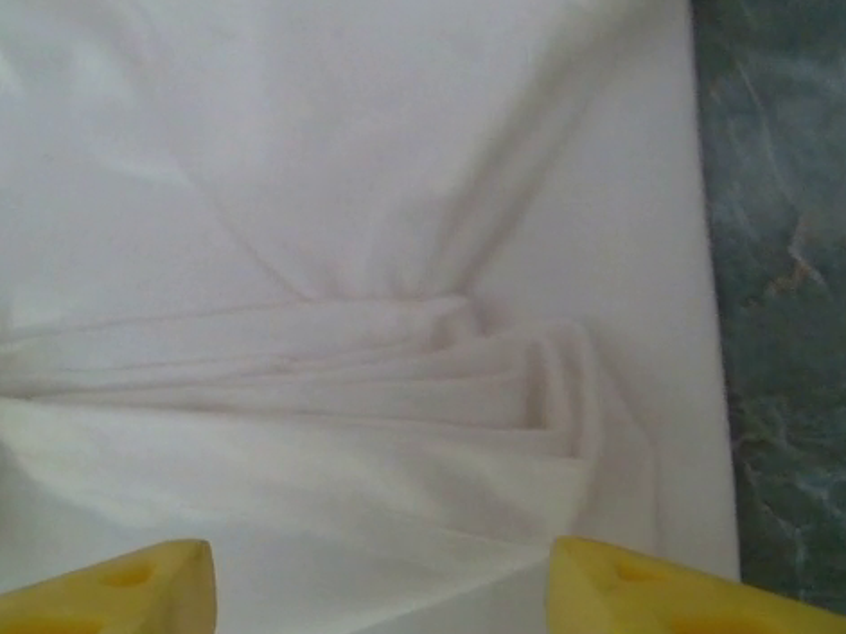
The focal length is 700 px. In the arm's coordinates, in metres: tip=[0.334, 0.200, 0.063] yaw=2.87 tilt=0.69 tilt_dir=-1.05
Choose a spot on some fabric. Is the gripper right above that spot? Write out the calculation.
Fabric: at (203, 142)
Where the gripper would land: (490, 501)
Gap right in the image ≈ -0.071 m
Gap up in the image ≈ 0.075 m
Image right, in the arm's axes = (cos(yaw), sin(yaw)) = (cos(2.87), sin(2.87)) = (-0.963, 0.268)
Image up, in the arm's axes = (-sin(yaw), cos(yaw)) = (-0.268, -0.963)
Move = gap right × image right + gap up × image up = -0.071 × (-0.963, 0.268) + 0.075 × (-0.268, -0.963) = (0.048, -0.091) m
New position = tip + move = (0.334, 0.200) + (0.048, -0.091) = (0.382, 0.109) m
Length of the move = √(0.048² + (-0.091)²) = 0.103 m
Lined up (within 0.02 m)? 0.103 ≥ 0.02, so no
